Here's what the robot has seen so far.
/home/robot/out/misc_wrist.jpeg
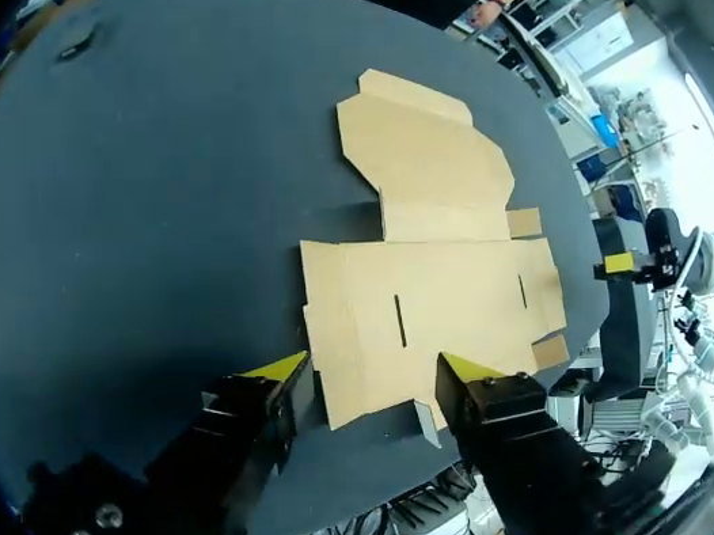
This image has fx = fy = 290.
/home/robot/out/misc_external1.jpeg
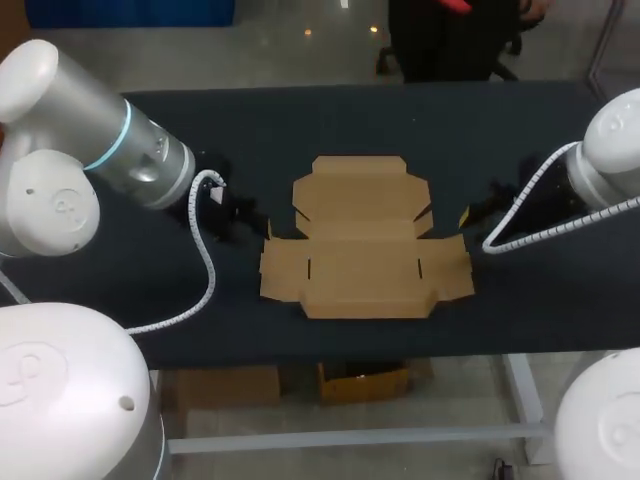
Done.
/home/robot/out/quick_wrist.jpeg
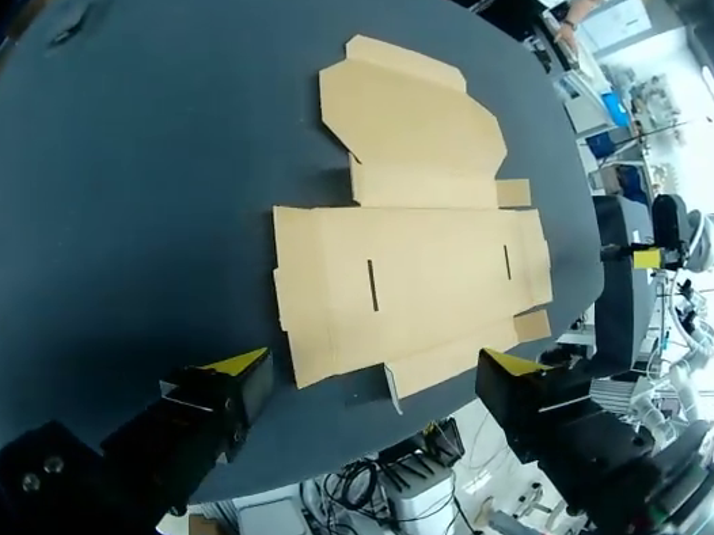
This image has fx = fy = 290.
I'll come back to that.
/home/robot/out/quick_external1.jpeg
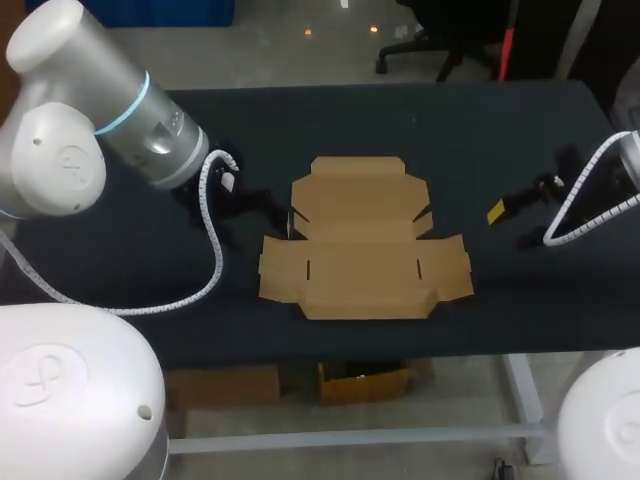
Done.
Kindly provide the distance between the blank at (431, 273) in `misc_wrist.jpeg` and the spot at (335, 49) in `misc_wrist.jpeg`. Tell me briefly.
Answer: Approximately 0.299 meters.
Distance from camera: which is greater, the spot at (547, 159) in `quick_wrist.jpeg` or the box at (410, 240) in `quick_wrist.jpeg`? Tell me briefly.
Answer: Probably the spot at (547, 159) in `quick_wrist.jpeg`.
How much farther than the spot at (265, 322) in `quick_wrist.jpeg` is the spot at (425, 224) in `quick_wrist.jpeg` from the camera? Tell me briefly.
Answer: Around 0.070 meters, I think.
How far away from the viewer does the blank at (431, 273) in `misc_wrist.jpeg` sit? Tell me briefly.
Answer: About 0.262 meters from the camera.
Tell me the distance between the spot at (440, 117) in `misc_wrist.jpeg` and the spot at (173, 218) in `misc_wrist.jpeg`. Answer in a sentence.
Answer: I get 0.333 meters.
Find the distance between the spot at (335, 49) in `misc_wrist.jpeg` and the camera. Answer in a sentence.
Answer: I'd say 0.285 meters.
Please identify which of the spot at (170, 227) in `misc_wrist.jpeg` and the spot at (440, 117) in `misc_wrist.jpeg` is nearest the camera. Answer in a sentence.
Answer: The spot at (170, 227) in `misc_wrist.jpeg` is nearer the lens.
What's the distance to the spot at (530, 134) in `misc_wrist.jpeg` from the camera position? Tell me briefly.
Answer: About 0.469 meters.
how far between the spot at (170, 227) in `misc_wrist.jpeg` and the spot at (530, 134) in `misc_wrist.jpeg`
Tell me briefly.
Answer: About 0.625 meters, straight-line.
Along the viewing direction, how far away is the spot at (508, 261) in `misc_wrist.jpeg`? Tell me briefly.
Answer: Around 0.321 meters.
